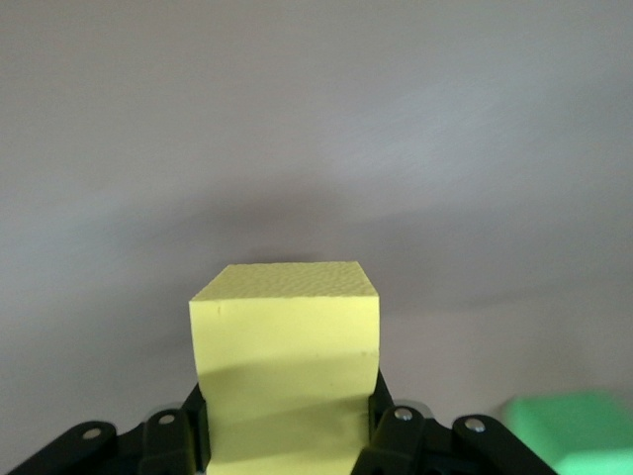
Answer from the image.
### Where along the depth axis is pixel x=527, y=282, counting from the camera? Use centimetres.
Looks like 25.0 centimetres.

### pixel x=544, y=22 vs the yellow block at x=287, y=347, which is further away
Pixel x=544, y=22, I'd say.

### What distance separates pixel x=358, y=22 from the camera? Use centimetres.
Pixel x=358, y=22 sits about 22.9 centimetres away.

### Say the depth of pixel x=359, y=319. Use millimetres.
The depth is 125 millimetres.

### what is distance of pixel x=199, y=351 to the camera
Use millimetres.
The depth is 126 millimetres.

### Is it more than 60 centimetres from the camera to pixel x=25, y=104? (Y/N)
N

